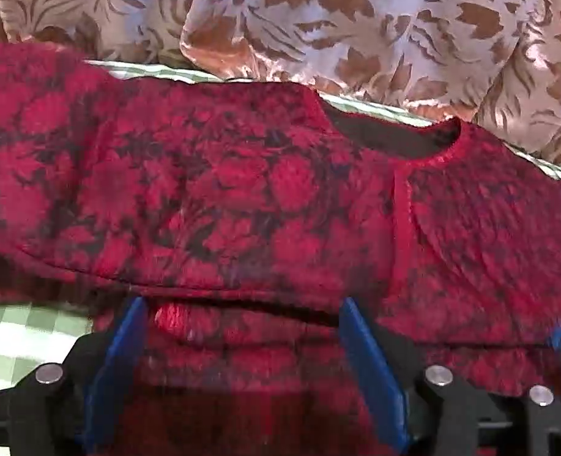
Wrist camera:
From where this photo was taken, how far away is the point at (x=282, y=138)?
Approximately 19.5 cm
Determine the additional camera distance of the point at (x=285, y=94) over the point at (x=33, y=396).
Approximately 21.1 cm
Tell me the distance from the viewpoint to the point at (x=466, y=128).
Approximately 31.6 cm
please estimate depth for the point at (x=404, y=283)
Approximately 17.6 cm
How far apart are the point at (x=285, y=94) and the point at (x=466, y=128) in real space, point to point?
Approximately 17.9 cm
